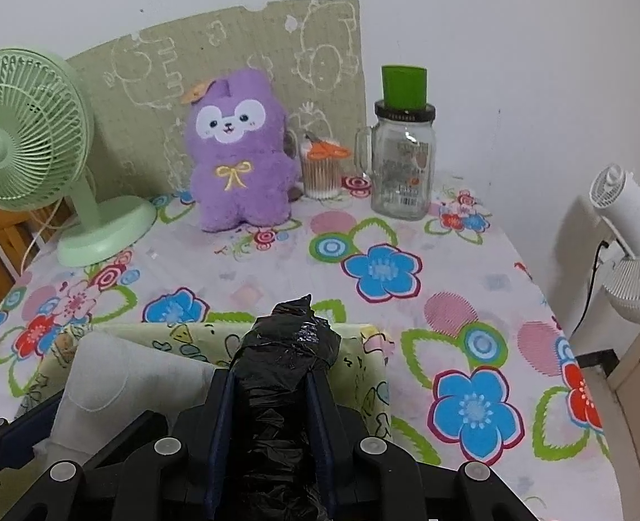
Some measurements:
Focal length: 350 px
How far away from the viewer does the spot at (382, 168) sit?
Somewhere near 39.7 centimetres.

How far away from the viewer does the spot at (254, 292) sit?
Somewhere near 33.6 centimetres.

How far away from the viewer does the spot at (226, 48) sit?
Somewhere near 41.0 centimetres.

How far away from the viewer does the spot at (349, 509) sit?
Somewhere near 6.1 centimetres.

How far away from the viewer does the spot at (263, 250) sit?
Somewhere near 39.0 centimetres.

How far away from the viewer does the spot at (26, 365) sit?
Somewhere near 25.7 centimetres.

